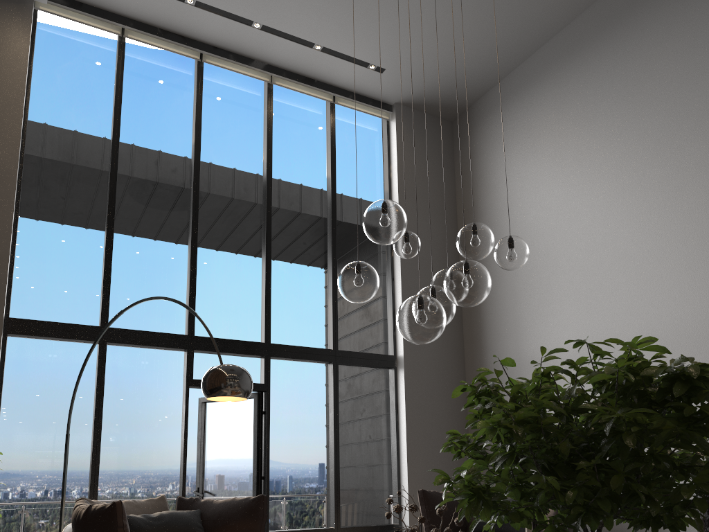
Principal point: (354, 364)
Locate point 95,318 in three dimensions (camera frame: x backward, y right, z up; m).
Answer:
(-6.06, -2.59, 0.46)

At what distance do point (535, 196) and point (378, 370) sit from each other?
2768mm

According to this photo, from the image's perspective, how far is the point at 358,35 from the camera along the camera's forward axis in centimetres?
690

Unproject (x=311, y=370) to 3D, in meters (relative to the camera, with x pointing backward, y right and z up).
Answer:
(-7.13, -0.50, -0.07)

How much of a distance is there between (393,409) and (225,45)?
4707 millimetres

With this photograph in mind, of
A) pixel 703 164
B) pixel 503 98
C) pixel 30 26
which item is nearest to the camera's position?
pixel 703 164

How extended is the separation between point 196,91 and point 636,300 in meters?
5.27

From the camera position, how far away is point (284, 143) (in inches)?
295

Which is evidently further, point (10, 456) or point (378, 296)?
point (378, 296)

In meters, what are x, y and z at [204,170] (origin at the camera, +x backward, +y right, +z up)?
(-6.91, -1.71, 2.21)

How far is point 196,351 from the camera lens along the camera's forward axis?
645cm

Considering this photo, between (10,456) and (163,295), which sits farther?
(163,295)

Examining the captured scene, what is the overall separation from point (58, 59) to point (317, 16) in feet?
9.09

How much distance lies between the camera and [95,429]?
5.79 m

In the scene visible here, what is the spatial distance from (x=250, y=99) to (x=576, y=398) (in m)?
7.70

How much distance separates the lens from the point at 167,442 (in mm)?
6192

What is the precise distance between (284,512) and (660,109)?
18.1 ft

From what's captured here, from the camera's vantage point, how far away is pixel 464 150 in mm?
8277

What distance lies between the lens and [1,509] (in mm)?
5397

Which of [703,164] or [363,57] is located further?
[363,57]

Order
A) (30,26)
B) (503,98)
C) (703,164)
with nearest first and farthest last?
(703,164), (30,26), (503,98)

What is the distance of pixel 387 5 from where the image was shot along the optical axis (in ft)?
21.2

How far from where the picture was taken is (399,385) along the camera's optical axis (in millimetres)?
7495
